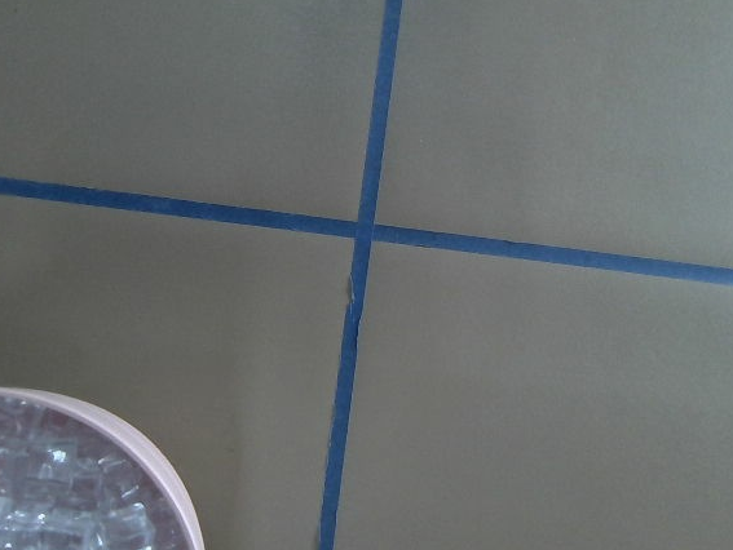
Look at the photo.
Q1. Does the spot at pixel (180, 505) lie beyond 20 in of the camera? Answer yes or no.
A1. No.

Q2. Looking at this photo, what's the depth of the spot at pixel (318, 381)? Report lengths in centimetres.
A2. The camera is 35.8 cm from the spot at pixel (318, 381).

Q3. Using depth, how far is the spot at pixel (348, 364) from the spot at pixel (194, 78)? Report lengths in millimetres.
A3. Close to 194 mm.

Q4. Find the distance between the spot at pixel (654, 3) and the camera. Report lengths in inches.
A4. 14.7 in.

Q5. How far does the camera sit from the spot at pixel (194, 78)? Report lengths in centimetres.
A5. The camera is 35.4 cm from the spot at pixel (194, 78).

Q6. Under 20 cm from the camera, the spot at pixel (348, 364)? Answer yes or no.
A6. No.

